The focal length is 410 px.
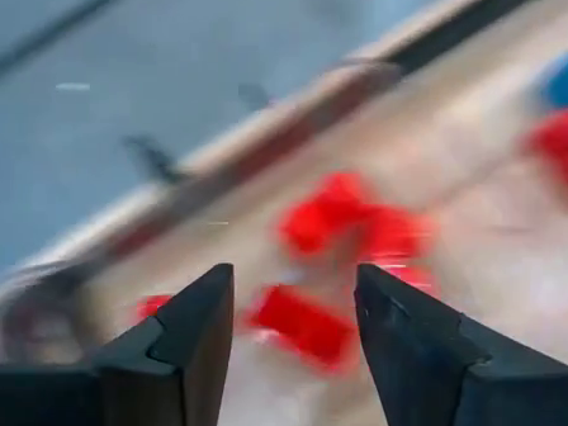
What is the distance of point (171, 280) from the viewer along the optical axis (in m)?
0.306

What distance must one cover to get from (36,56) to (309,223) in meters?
1.644

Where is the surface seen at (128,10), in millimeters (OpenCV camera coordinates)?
(-571, -744, 1470)

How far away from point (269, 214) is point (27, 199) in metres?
1.309

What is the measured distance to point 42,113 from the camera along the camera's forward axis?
55.10 inches

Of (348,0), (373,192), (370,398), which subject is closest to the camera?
(370,398)

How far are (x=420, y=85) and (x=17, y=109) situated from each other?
1559 mm

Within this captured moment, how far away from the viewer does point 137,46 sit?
142.2cm

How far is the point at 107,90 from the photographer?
1.388m

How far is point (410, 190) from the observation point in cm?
30.1

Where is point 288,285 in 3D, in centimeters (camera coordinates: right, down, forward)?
(0.3, 5.2, 29.3)

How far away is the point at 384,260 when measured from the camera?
0.251m

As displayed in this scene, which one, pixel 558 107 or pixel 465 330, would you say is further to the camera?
pixel 558 107

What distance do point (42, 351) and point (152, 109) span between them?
1.170 metres

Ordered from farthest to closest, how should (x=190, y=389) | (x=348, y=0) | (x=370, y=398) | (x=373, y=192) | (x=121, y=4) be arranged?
(x=121, y=4) > (x=348, y=0) > (x=373, y=192) > (x=370, y=398) > (x=190, y=389)

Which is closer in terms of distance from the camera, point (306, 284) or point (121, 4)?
point (306, 284)

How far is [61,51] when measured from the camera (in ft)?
4.805

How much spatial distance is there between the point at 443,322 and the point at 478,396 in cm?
1.7

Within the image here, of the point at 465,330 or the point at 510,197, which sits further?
the point at 510,197

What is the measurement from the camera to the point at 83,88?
1404 mm

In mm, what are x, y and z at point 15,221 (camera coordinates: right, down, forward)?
(-882, 27, 1295)

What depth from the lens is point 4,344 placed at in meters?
0.285

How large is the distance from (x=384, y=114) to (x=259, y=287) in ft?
0.530
